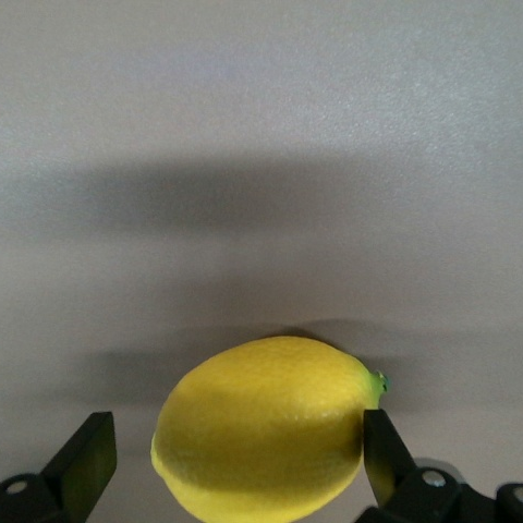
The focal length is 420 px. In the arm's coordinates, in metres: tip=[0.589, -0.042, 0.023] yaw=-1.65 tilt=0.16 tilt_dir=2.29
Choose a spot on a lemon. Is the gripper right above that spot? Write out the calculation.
Lemon: at (256, 444)
Going straight down, the gripper lands at: (239, 416)
Error right in the picture ≈ 0.010 m
Error up in the picture ≈ 0.009 m (measured parallel to the ground, though from here the point appears below the landing spot)
Picture right, in the arm's axes = (cos(yaw), sin(yaw)) = (cos(-1.65), sin(-1.65)) = (-0.079, -0.997)
Picture up, in the arm's axes = (-sin(yaw), cos(yaw)) = (0.997, -0.079)
Move = error right × picture right + error up × picture up = 0.010 × (-0.079, -0.997) + 0.009 × (0.997, -0.079) = (0.008, -0.011) m
Target = tip + move = (0.589, -0.042) + (0.008, -0.011) = (0.597, -0.053) m
Distance to move = √(0.008² + (-0.011)²) = 0.014 m
Lined up (within 0.02 m)? 0.014 < 0.02, so yes
